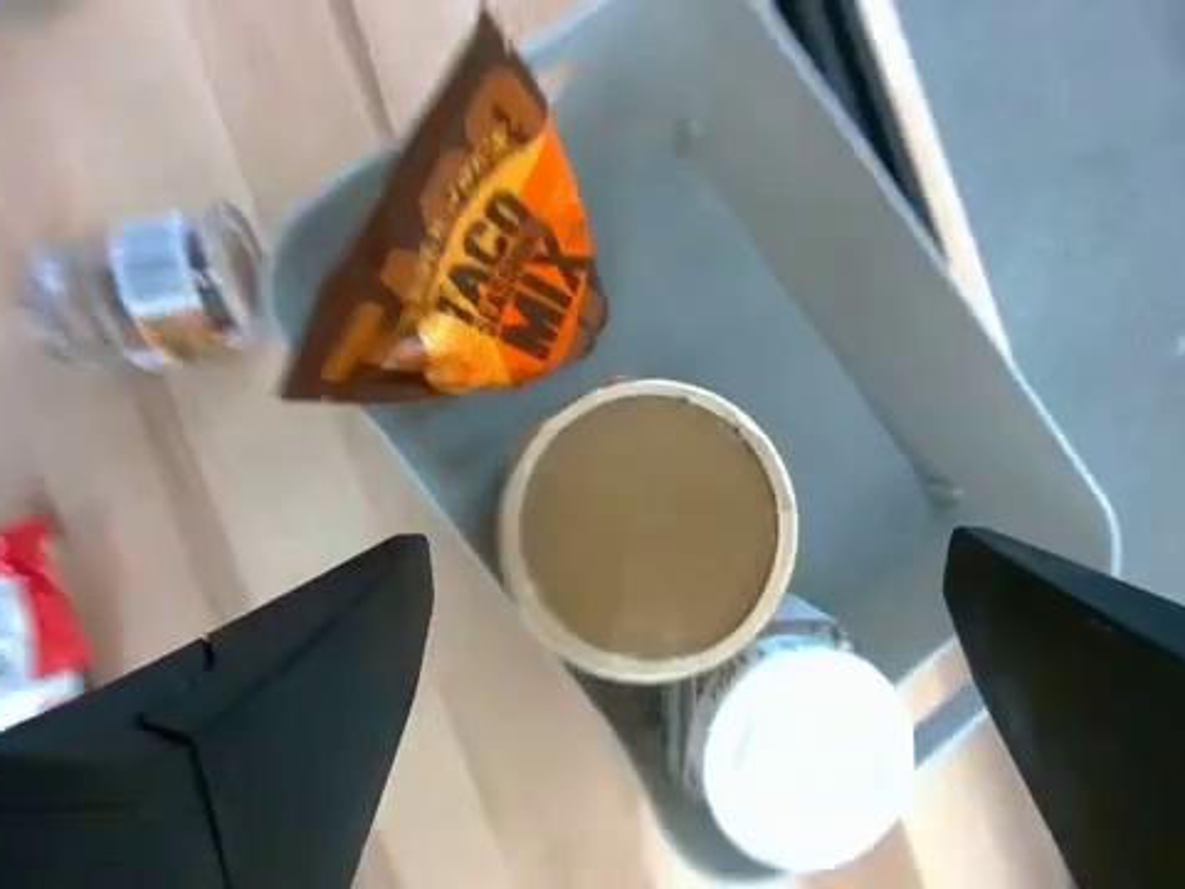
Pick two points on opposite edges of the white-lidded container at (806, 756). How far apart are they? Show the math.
Real span ~ 4.5 cm
Opposite edges: (709, 812), (885, 680)
Apparent span = sqrt((885 - 709)**2 + (812 - 680)**2) = 220 px
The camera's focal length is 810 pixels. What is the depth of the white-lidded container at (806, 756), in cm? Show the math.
Distance = focal length * real span / apparent span = 810 * 4.5 / 220 = 16.6 cm
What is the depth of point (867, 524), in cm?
27.5
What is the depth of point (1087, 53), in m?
1.230
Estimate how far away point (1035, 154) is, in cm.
121.5
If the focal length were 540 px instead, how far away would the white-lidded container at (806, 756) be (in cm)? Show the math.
Distance = focal length * real span / apparent span = 540 * 4.5 / 220 = 11.0 cm
